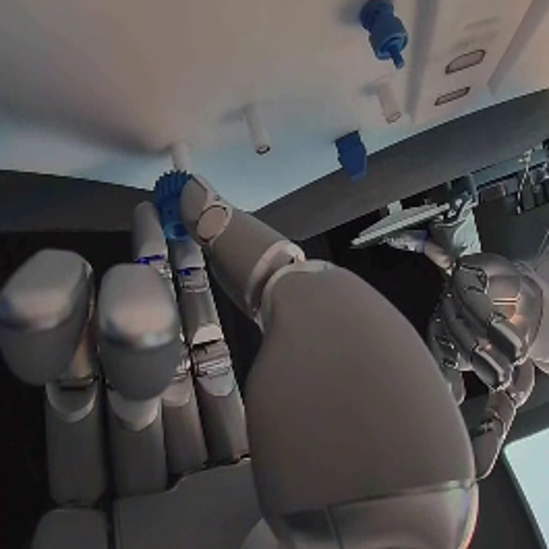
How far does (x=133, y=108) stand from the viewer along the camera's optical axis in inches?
3.75

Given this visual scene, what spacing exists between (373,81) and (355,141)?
0.173 feet

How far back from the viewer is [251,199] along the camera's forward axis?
10.27 inches

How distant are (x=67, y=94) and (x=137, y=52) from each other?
0.089 ft

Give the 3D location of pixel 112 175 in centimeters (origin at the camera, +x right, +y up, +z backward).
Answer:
(-8.5, 4.4, -13.0)

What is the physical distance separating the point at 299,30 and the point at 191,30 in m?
0.04

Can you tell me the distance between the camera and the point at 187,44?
7.9 cm

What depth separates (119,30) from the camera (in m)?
0.06

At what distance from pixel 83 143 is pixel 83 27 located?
2.05 inches

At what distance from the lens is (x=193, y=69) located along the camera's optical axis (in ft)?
0.30

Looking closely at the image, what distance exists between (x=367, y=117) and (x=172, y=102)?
0.13 metres

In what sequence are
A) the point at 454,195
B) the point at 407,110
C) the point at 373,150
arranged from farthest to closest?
the point at 454,195
the point at 373,150
the point at 407,110

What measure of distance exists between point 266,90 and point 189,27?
0.05 meters

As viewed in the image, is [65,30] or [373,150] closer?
[65,30]

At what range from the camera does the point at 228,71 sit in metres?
0.10

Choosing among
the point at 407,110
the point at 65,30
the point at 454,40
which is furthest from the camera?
the point at 407,110

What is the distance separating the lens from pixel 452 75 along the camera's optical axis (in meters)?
0.13

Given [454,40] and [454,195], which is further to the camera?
[454,195]

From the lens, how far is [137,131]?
0.11 m

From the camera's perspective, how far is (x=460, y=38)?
0.320 feet

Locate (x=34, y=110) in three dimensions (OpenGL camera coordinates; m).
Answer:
(-0.081, 0.047, -0.068)

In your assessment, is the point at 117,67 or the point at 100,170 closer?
the point at 117,67

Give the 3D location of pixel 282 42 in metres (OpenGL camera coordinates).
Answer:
(0.004, 0.071, -0.094)
